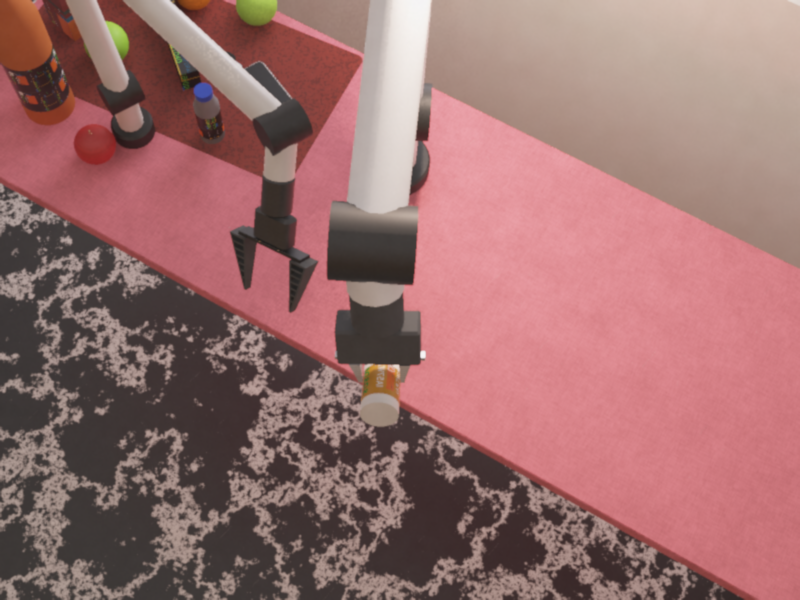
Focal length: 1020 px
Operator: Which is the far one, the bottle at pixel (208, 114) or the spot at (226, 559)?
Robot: The spot at (226, 559).
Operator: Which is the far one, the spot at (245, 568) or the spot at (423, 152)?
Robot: The spot at (245, 568).
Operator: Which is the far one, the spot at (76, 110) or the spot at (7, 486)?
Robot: The spot at (7, 486).
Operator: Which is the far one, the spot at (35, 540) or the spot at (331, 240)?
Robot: The spot at (35, 540).
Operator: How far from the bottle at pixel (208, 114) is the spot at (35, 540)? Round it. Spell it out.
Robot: One hundred eleven centimetres.
